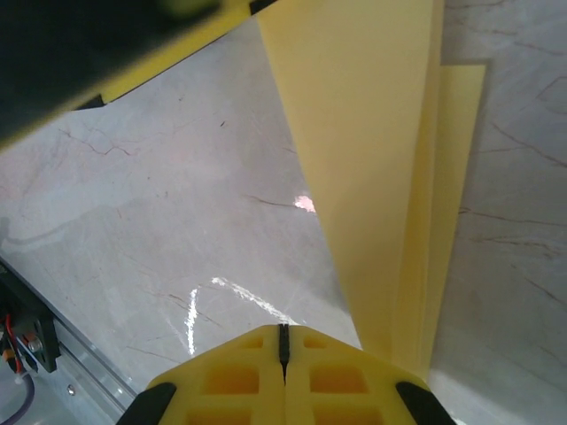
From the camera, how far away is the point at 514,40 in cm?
6.3

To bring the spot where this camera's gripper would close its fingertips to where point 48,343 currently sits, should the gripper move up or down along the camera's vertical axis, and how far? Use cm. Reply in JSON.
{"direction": "down", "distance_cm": 7.5}

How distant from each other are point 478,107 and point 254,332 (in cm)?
7.0

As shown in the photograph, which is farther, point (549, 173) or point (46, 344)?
point (46, 344)

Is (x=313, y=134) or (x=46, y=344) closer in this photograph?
(x=313, y=134)

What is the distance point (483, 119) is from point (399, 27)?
0.086 feet

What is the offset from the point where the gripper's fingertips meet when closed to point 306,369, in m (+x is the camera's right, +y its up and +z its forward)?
(0.004, 0.005, -0.025)

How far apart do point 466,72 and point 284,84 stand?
4.4 centimetres

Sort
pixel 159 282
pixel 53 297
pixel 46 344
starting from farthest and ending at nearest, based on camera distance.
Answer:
pixel 46 344 > pixel 53 297 > pixel 159 282

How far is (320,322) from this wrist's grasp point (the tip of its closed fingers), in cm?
2.2

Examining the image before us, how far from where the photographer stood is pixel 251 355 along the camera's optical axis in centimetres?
7.3

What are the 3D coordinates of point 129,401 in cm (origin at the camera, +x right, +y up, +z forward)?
(-10.3, -12.9, 23.7)

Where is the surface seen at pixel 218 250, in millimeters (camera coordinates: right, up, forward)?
(-23, -14, 131)

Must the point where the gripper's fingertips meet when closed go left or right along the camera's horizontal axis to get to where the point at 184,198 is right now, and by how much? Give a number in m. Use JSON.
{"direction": "left", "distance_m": 0.038}

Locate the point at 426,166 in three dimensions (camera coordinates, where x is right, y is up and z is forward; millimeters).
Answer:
(33, 11, 79)

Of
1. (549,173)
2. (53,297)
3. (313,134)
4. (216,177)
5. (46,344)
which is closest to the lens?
(549,173)

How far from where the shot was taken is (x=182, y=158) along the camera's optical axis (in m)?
0.128

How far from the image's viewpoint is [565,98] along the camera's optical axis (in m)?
0.061

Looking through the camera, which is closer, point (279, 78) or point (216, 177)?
point (279, 78)

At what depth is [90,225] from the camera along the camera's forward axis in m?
0.190

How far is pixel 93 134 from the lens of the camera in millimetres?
160

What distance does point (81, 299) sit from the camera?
0.763 ft

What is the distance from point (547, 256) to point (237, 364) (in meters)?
0.066

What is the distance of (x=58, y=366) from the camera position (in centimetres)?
31.3

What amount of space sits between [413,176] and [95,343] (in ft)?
0.818

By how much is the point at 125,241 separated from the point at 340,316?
0.385 ft

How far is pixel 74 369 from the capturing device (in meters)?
0.289
